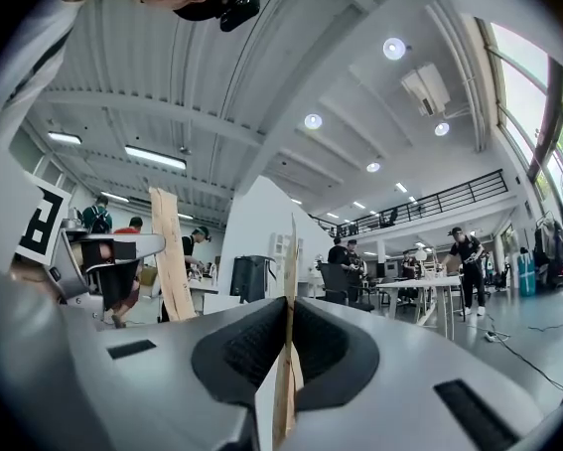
Q: Where along the depth axis is the spot at pixel (239,266), counting from the camera? Measure in meters.
A: 2.60 m.
Q: How much distance separates the camera from the spot at pixel (237,294)? Measure in meters.
A: 2.38 m, roughly.
Q: Note to self: check how much farther the spot at pixel (267,260) is from the camera than the spot at pixel (224,124). Measure in meters.
A: 0.94 m, approximately.
Q: Looking at this photo, what's the depth of the spot at pixel (272,278)? Measure in meters.
A: Somewhere near 2.60 m.
Q: Checking: how far is the spot at pixel (176,271) from my camera right now? Measure in meters.
A: It's roughly 0.19 m from the lens.
Q: the camera and the spot at pixel (280,96) more than 2.5 m apart? Yes or no?
A: no
Q: Roughly how far is the spot at pixel (176,271) from the spot at pixel (272,278) in the actual scene? Measure in meters.
A: About 2.57 m.
